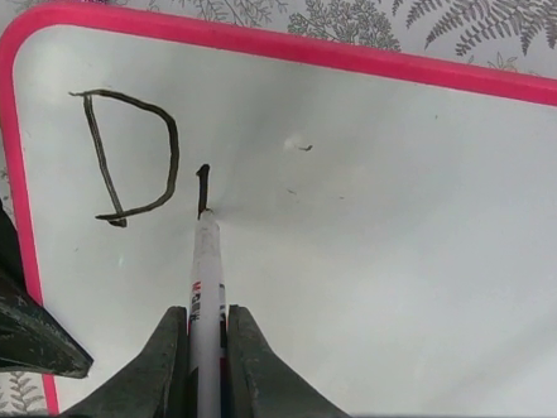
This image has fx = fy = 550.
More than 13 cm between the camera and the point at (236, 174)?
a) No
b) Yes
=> b
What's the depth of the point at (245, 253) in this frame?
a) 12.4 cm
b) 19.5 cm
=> b
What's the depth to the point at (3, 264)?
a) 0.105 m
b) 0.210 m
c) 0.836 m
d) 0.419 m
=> b
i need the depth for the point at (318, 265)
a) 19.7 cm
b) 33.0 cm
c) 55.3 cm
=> a
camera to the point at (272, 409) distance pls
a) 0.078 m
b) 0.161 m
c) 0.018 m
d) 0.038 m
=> a
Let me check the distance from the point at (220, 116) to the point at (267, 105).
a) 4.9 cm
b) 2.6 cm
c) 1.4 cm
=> c
